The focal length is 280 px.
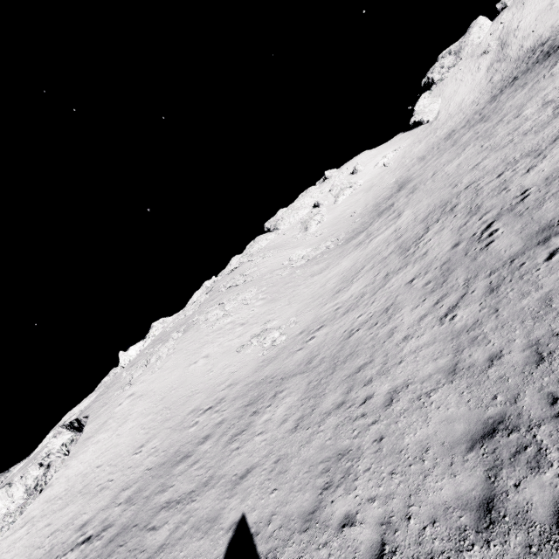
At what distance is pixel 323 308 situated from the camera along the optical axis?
2173cm

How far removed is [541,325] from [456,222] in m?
12.7

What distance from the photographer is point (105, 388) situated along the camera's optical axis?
3606 cm

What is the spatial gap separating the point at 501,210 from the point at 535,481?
1493cm

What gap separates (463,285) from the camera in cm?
1209

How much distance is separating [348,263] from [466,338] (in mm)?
19159

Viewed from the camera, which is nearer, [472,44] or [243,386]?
[243,386]

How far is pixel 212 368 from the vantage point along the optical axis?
76.3ft

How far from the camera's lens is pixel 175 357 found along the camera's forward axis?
2948cm

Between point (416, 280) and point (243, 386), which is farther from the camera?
point (243, 386)

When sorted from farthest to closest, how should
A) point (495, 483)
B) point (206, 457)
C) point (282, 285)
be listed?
point (282, 285), point (206, 457), point (495, 483)

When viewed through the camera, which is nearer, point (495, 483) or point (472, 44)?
point (495, 483)

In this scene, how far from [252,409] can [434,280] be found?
11556mm

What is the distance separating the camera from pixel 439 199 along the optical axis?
25.6m

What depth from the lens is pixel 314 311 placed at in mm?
22375

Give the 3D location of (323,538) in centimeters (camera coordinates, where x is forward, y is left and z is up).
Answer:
(654, -103, -606)

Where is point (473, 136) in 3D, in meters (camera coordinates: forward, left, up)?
(39.72, -27.62, 20.29)

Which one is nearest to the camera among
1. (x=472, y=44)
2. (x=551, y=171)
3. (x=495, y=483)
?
(x=495, y=483)

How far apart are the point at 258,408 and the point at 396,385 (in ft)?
25.6

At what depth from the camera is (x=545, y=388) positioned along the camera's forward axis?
20.5ft

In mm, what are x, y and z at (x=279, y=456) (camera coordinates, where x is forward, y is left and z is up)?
(10320, 16, -6531)

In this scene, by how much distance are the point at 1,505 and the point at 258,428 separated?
2110 cm

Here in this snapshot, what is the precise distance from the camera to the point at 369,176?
244 feet
